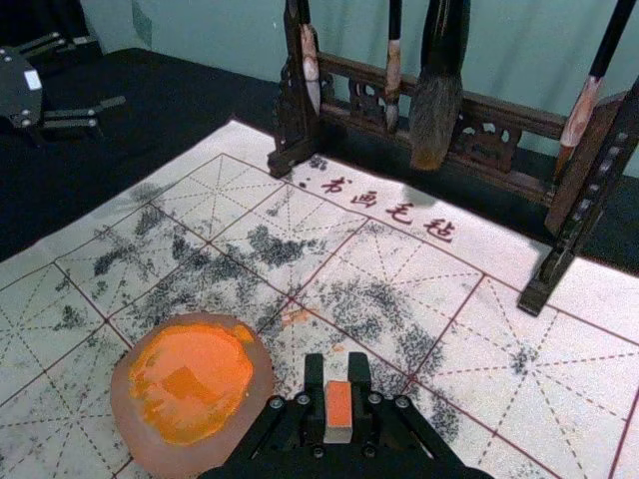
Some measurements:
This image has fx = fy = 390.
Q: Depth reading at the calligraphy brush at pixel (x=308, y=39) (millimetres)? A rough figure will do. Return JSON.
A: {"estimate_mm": 304}
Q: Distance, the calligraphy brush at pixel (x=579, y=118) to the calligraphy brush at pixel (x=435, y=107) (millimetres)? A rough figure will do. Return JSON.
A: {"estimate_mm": 76}
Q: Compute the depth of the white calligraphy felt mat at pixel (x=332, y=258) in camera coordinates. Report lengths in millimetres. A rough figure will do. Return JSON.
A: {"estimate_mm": 305}
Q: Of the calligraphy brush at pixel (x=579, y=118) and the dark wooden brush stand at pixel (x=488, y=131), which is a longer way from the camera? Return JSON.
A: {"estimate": "dark wooden brush stand"}
